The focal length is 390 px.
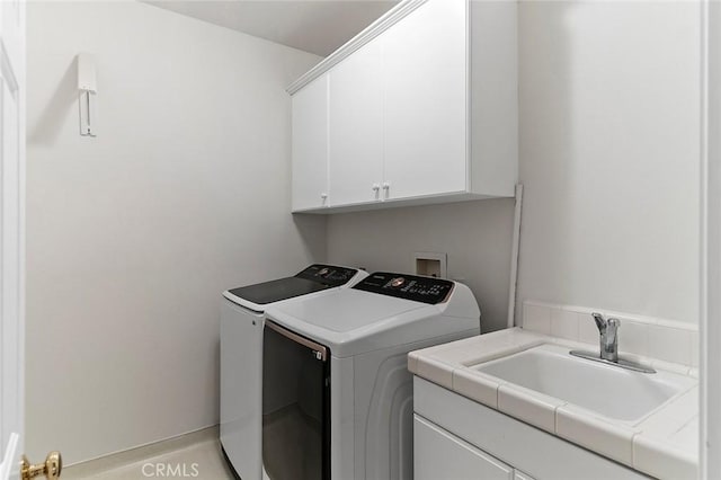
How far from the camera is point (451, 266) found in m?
1.88

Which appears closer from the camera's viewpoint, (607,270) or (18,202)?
(18,202)

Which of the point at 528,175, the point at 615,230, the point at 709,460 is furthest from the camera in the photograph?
the point at 528,175

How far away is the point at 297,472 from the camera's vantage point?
4.62 feet

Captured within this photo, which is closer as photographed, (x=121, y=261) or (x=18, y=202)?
(x=18, y=202)

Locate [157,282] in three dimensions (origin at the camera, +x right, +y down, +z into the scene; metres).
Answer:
(-1.10, 0.23, 2.11)

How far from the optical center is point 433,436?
3.85 feet

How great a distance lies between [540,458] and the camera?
900 mm

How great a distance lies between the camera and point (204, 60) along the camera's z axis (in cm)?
224

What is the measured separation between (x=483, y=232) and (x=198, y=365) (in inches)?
68.0

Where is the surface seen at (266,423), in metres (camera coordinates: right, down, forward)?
(-0.39, 0.76, 1.63)

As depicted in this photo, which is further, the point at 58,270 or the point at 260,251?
the point at 260,251

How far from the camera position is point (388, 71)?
68.4 inches

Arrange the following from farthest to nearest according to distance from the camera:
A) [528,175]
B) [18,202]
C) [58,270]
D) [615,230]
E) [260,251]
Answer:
[260,251]
[58,270]
[528,175]
[615,230]
[18,202]

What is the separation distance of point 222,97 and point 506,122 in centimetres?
163

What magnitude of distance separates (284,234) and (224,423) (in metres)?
1.14

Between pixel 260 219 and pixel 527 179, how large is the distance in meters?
1.58

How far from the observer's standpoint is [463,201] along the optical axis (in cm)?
176

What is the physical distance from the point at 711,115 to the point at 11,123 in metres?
0.93

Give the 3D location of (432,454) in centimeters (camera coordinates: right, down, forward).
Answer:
(21, 64, 117)

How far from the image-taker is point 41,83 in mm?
1821

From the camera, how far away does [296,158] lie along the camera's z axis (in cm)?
250

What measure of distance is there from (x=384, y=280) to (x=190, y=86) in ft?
5.07
